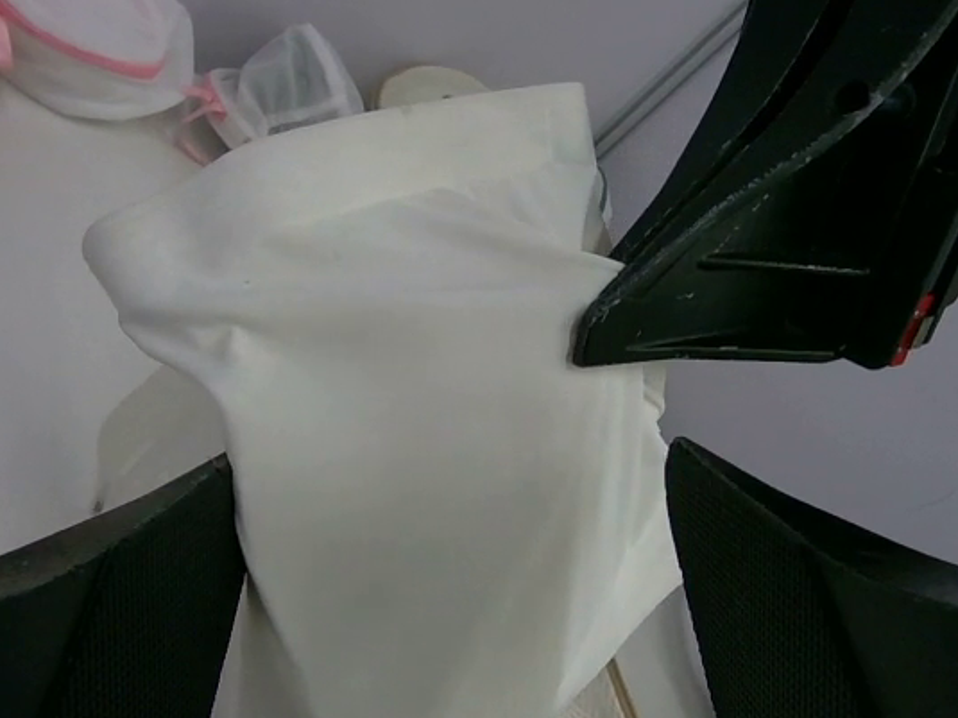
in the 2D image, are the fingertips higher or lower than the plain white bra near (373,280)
lower
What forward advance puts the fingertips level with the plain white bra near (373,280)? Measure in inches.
0.8
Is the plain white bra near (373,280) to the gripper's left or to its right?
left
